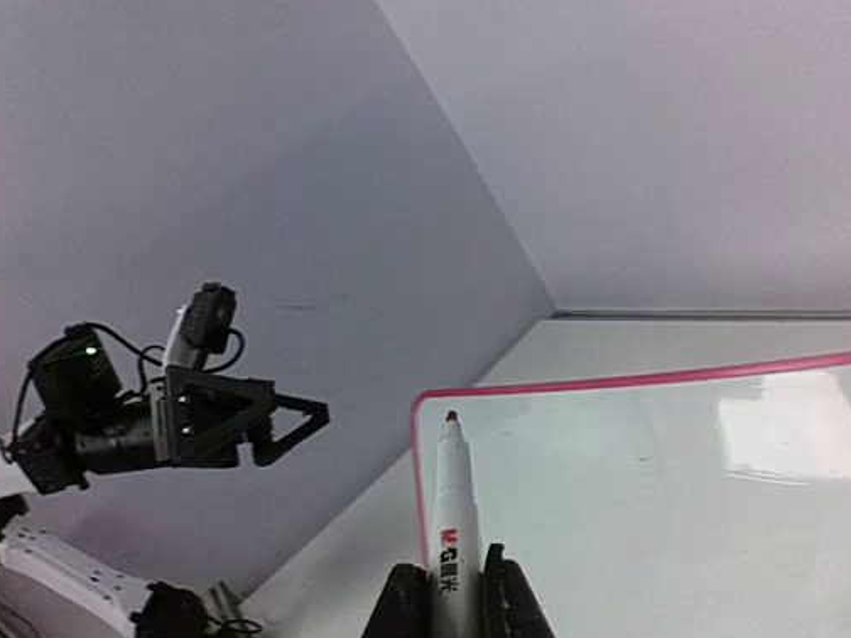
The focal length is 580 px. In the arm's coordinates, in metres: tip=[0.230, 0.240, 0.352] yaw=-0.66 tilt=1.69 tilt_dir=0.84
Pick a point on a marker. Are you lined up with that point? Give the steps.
Marker: at (451, 539)
Spot straight below the gripper: (465, 583)
Error right in the image ≈ 0.003 m
Error up in the image ≈ 0.001 m
Image right, in the arm's axes = (cos(yaw), sin(yaw)) = (cos(-0.66), sin(-0.66)) = (0.790, -0.613)
Image up, in the arm's axes = (-sin(yaw), cos(yaw)) = (0.613, 0.790)
Move = error right × image right + error up × image up = 0.003 × (0.790, -0.613) + 0.001 × (0.613, 0.790) = (0.003, -0.001) m
Target = tip + move = (0.230, 0.240) + (0.003, -0.001) = (0.233, 0.239) m
Distance to move = √(0.003² + (-0.001)²) = 0.003 m
Lined up (within 0.02 m)? 0.003 < 0.02, so yes
